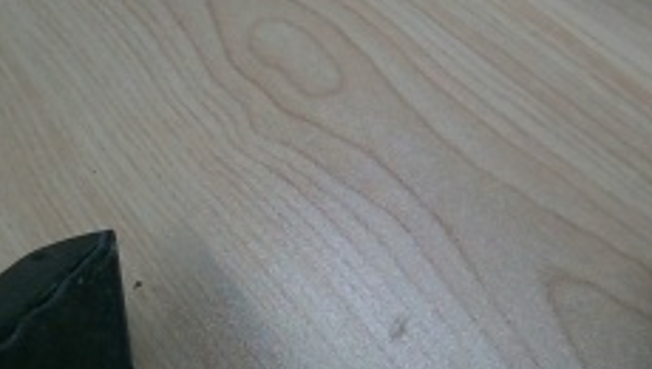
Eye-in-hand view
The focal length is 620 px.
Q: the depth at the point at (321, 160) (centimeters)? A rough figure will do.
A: About 11 centimeters
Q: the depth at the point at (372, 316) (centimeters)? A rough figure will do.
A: About 10 centimeters
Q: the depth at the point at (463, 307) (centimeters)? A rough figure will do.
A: About 10 centimeters
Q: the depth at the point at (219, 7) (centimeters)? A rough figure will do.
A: About 13 centimeters
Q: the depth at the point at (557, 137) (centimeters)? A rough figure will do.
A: About 11 centimeters
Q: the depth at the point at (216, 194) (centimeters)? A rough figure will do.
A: About 11 centimeters
